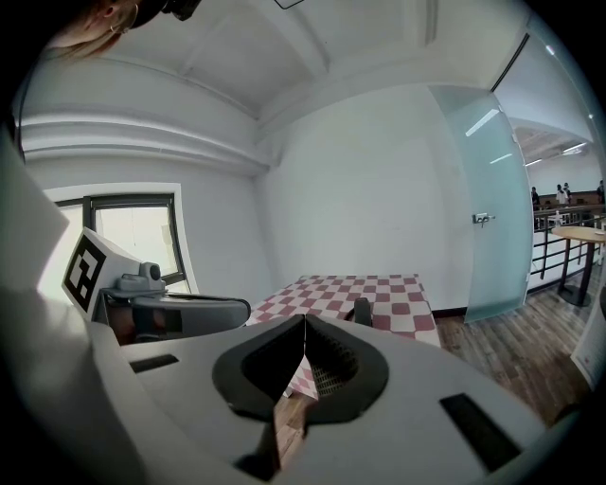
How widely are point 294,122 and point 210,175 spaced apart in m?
1.21

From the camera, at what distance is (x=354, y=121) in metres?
1.19

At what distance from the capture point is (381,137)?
1108 millimetres

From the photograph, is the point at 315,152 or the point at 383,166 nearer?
the point at 383,166

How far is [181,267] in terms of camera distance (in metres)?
1.24

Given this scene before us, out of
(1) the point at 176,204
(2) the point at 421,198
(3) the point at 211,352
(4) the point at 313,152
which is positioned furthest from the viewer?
(4) the point at 313,152

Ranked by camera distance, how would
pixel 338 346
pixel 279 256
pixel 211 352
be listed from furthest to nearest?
pixel 279 256, pixel 338 346, pixel 211 352

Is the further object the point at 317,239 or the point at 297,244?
the point at 297,244

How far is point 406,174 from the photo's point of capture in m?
1.08

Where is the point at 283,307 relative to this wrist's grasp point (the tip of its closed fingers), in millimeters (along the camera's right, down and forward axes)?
(-95, 270, 569)

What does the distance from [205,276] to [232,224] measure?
2.124 ft

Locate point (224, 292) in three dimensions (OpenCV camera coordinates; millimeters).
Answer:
(-846, 531, 1378)

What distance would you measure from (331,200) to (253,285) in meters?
1.40

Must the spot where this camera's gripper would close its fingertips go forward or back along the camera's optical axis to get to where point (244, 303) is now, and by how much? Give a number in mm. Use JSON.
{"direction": "forward", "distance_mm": 23}

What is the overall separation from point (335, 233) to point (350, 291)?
2.840ft

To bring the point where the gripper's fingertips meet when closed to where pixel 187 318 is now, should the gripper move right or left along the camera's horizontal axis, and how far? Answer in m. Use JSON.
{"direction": "left", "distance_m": 0.087}

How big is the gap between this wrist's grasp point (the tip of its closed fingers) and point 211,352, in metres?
0.07

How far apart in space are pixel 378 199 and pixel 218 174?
1747 mm

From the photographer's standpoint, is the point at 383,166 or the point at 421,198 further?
the point at 383,166

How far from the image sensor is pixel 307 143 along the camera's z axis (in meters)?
1.47

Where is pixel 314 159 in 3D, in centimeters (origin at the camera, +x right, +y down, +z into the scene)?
(12.1, -92.6, 146.6)

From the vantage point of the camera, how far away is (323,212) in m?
1.53

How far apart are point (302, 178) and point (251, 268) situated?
1.27 meters

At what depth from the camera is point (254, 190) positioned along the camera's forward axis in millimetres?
1925

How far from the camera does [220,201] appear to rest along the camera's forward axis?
1450mm

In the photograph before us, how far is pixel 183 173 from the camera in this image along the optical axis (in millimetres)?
1073

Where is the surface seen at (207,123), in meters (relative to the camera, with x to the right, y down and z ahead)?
(-1.117, -1.384, 1.190)
